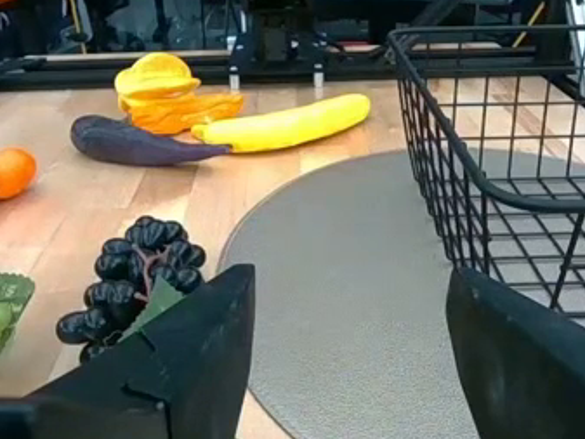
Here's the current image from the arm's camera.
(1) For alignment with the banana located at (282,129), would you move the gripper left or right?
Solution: left
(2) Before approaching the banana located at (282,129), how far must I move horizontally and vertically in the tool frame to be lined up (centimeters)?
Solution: left 3.2 / down 6.7
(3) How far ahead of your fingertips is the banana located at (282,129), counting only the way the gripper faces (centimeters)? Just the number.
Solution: 42.4
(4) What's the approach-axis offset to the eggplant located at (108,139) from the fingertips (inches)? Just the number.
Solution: 15.8
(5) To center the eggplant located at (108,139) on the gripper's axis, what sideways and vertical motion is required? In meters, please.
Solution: left 0.189 / down 0.071
